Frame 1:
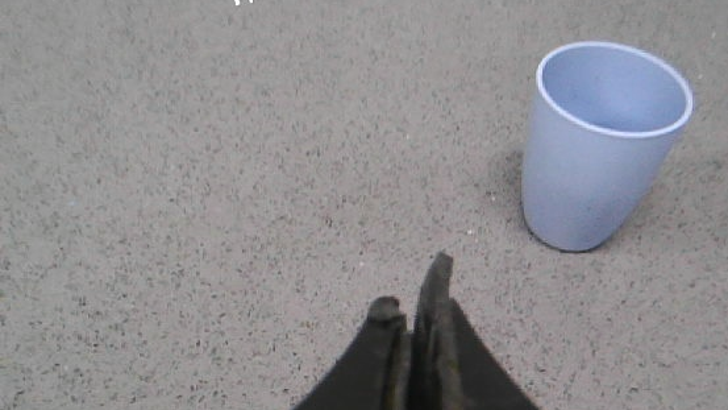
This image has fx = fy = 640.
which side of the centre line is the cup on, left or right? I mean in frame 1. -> Right
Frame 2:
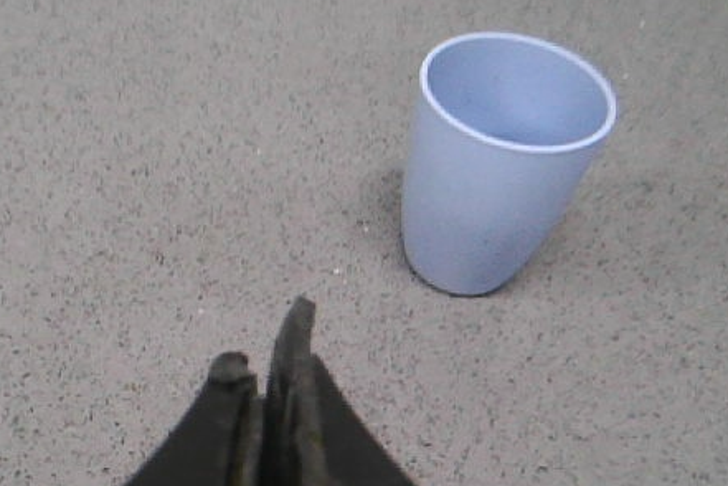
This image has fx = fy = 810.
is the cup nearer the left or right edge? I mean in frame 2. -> Right
